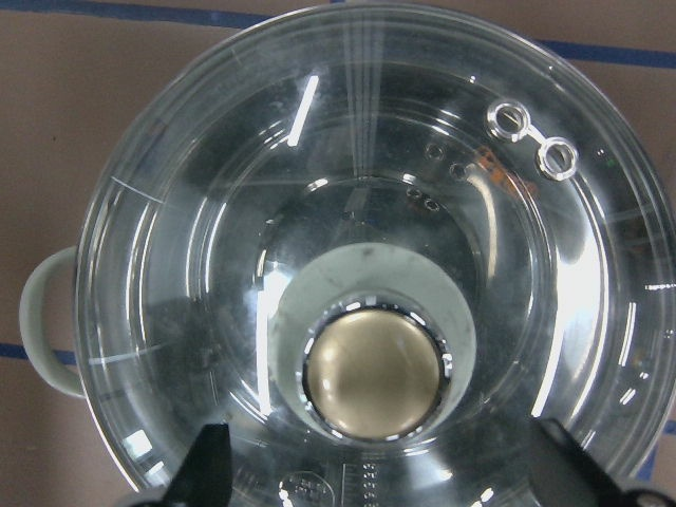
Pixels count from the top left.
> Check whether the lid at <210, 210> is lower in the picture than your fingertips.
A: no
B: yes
A
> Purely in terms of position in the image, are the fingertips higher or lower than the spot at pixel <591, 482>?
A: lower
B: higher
B
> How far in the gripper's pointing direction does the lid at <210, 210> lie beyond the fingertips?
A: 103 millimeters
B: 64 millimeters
A
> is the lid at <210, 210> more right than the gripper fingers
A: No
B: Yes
A
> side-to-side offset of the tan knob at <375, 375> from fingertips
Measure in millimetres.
Left by 2 millimeters
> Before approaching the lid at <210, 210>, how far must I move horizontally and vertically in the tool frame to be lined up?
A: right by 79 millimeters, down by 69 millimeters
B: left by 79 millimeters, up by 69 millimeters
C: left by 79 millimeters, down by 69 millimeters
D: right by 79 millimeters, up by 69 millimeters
B
